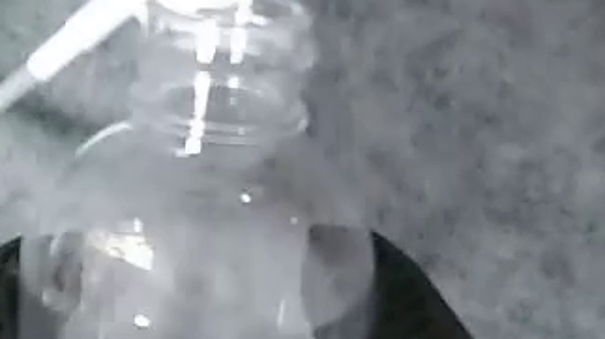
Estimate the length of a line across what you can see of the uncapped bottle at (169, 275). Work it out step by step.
True span ≈ 4.8 cm
Edge pixels: (21, 275), (371, 275)
Apparent span = 371 - 21 = 350 px
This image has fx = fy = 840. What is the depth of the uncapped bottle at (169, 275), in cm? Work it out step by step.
Distance = focal length × true span / apparent span = 840 × 4.8 / 350 = 11.5 cm
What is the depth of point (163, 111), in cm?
10.9
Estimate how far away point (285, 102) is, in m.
0.111
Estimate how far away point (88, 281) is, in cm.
11.0
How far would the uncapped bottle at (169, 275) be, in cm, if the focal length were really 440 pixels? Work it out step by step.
Distance = focal length × true span / apparent span = 440 × 4.8 / 350 = 6.0 cm
